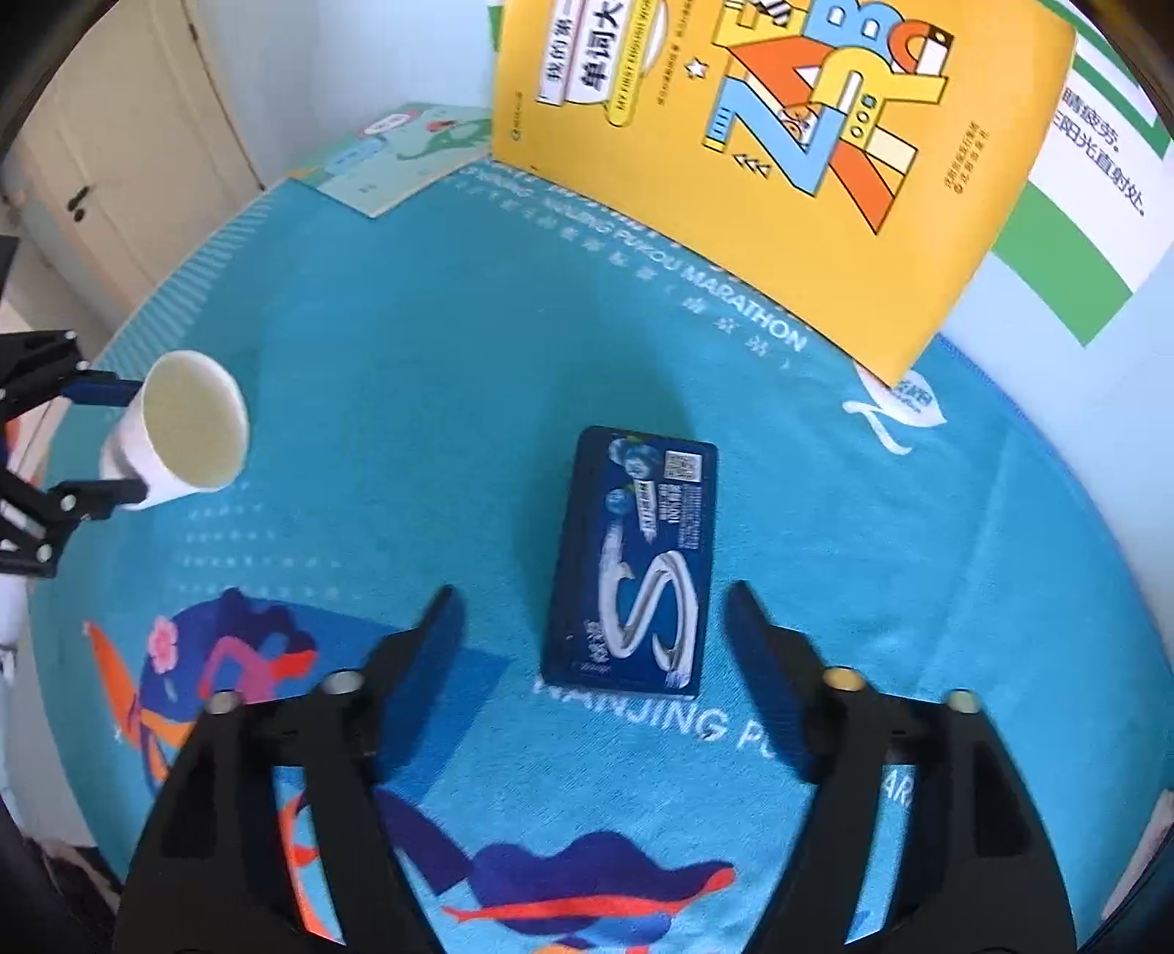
Between the small dark blue box at 629,604 and the yellow book at 845,153, how far is it?
(A) 0.210 meters
(B) 0.090 meters
(C) 0.137 meters
(D) 0.059 meters
Answer: A
Can I get the width of the small dark blue box?
(A) 0.050 meters
(B) 0.138 meters
(C) 0.030 meters
(D) 0.083 meters
Answer: A
